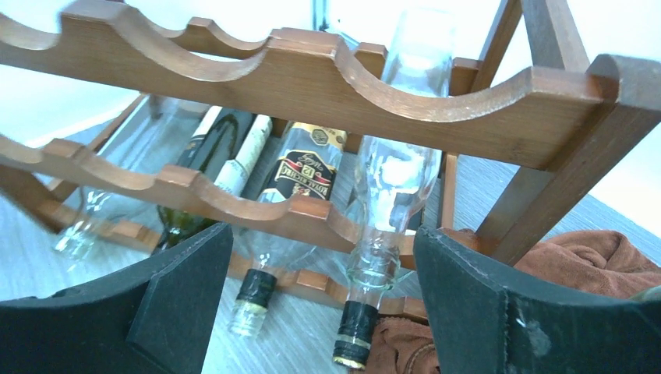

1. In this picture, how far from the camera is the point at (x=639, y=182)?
Roughly 39.9 cm.
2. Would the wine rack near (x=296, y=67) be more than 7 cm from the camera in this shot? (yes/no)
Yes.
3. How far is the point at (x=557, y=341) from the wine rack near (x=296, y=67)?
Roughly 11.7 cm.
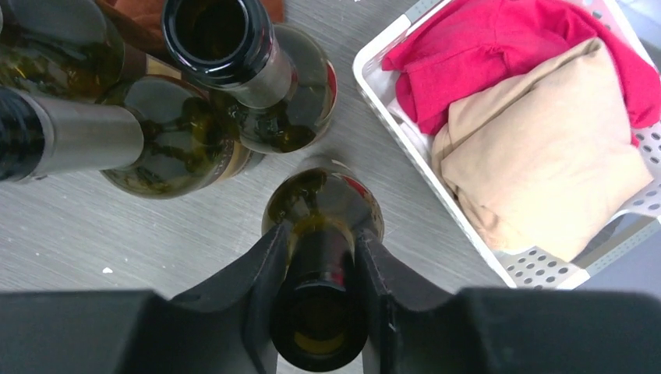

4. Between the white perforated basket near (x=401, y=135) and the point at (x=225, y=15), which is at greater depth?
The white perforated basket near (x=401, y=135).
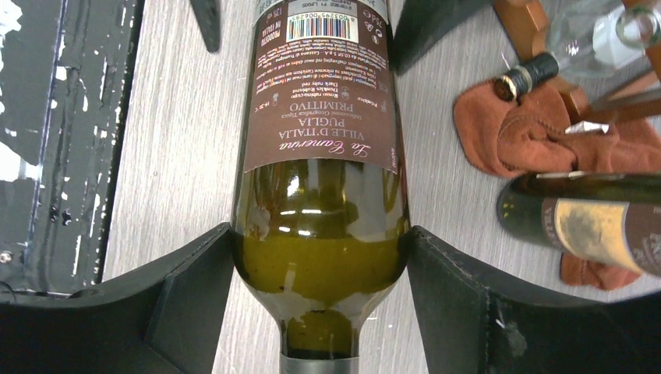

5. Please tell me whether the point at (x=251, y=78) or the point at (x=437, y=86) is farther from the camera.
The point at (x=437, y=86).
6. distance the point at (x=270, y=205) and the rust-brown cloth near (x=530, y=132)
Roughly 31.6 cm.
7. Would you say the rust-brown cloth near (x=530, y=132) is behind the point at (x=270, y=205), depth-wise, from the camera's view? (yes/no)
Yes.
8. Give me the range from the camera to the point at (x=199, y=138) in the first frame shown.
Roughly 35.2 cm.
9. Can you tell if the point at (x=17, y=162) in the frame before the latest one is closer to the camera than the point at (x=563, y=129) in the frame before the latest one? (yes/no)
Yes.
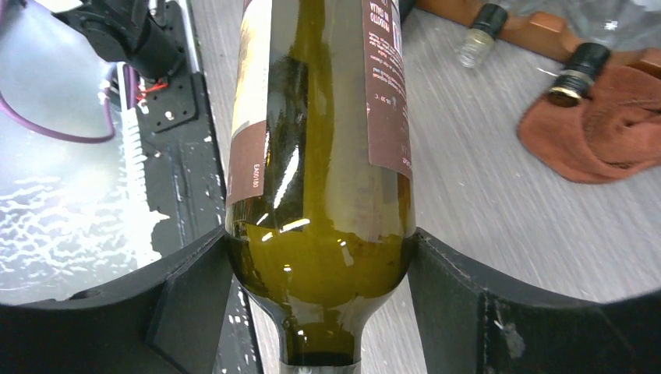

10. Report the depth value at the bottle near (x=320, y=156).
Roughly 10.8 cm.
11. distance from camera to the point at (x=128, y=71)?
Roughly 48.8 cm.
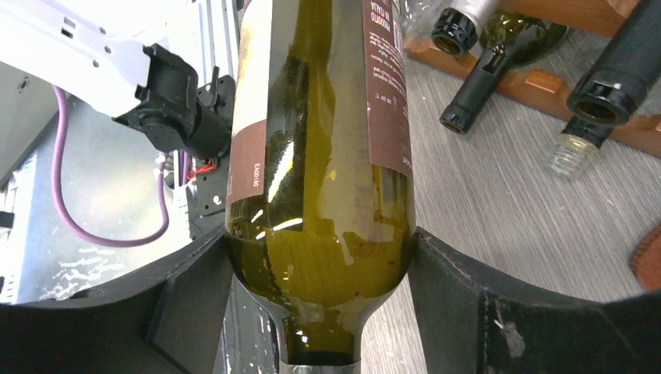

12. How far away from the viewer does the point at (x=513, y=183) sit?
Roughly 30.7 cm.
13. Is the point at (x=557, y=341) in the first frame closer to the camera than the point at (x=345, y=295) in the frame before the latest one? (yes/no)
Yes.
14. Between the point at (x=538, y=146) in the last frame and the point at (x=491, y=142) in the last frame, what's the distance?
Roughly 4.0 cm.
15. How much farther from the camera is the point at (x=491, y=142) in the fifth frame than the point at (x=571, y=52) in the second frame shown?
6.6 cm.
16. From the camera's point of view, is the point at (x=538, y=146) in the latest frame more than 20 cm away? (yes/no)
Yes.
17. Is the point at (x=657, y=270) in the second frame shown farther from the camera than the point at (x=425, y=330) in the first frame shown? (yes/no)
Yes.
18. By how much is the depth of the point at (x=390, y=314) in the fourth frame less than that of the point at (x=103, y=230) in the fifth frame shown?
17.9 cm.
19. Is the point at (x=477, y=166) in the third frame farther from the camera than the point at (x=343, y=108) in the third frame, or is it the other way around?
The point at (x=477, y=166) in the third frame.
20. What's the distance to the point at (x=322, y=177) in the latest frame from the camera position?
Roughly 10.7 cm.
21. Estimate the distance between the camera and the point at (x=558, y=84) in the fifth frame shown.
Roughly 27.5 cm.
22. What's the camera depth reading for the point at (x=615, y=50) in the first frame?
Roughly 35.9 cm.
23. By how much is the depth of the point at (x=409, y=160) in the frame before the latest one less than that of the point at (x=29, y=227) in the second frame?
26.4 cm.
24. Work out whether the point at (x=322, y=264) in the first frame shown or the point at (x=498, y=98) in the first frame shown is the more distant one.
The point at (x=322, y=264) in the first frame shown.
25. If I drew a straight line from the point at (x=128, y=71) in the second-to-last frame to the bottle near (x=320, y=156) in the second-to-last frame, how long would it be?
Roughly 50.4 cm.
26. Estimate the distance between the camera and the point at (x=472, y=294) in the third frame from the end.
Roughly 8.0 cm.
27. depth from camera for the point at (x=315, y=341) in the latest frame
Roughly 10.8 cm.
